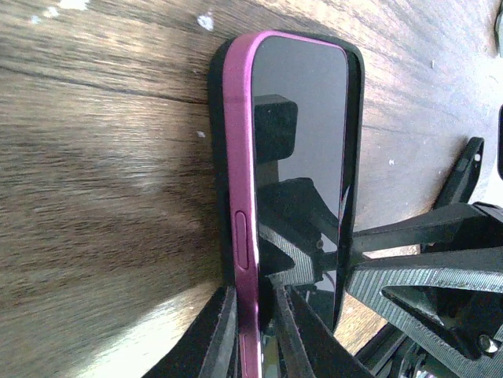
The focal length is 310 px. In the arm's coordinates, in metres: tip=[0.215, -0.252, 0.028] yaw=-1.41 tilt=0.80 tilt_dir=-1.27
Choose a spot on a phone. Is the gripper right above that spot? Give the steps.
Phone: at (285, 90)
Going straight down, the gripper lands at: (256, 304)
Gap right in the image: about 0.020 m
Gap up in the image: about 0.062 m
Image right, in the arm's axes = (cos(yaw), sin(yaw)) = (cos(-1.41), sin(-1.41)) = (0.160, -0.987)
Image up, in the arm's axes = (-sin(yaw), cos(yaw)) = (0.987, 0.160)
Move = gap right * image right + gap up * image up = 0.020 * (0.160, -0.987) + 0.062 * (0.987, 0.160) = (0.064, -0.010) m
Target = tip + move = (0.215, -0.252) + (0.064, -0.010) = (0.279, -0.262) m
Distance to move = sqrt(0.064^2 + (-0.010)^2) = 0.065 m
Lined up (within 0.02 m)? 0.065 >= 0.02, so no
